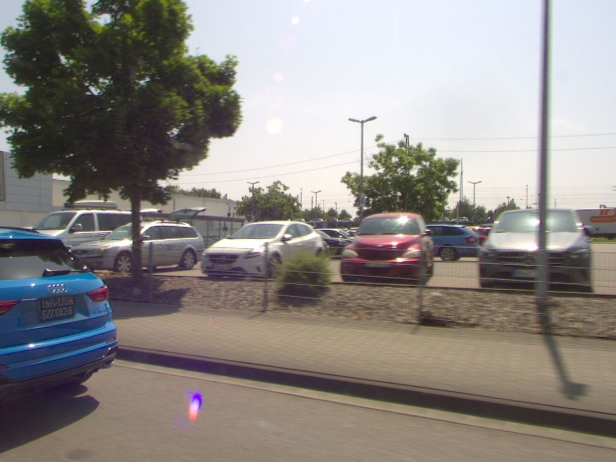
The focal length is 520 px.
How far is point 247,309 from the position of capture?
30.0 feet

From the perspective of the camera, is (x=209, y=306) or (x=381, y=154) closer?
(x=209, y=306)

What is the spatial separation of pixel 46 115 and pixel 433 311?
7.98 meters

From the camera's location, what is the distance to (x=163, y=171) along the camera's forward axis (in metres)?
10.6

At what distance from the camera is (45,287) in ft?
10.9

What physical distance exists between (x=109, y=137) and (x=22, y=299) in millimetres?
7651

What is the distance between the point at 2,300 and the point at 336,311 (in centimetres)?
613

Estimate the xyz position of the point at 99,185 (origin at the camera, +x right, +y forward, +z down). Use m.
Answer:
(-4.44, 10.64, -0.94)

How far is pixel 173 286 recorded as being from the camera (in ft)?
35.1

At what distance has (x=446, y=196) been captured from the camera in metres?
32.4

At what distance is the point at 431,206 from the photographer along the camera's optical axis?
1326 inches

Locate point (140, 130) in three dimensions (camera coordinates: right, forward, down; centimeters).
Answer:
(-344, 1034, -199)

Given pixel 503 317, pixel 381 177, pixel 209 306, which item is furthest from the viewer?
pixel 381 177

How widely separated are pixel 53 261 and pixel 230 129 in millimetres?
7538

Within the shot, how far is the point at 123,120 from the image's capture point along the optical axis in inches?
394

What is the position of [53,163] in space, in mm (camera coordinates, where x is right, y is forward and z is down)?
(-5512, 10696, -1420)

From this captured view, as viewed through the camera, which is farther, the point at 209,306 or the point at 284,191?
the point at 284,191

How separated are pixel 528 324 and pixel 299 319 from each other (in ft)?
10.3

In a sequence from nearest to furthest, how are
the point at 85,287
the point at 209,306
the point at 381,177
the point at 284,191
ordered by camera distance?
the point at 85,287
the point at 209,306
the point at 381,177
the point at 284,191

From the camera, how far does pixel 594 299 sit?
8.61 metres

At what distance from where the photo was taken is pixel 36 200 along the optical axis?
4150 cm

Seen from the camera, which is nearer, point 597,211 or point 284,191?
point 284,191

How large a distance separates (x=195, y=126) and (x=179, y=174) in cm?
120
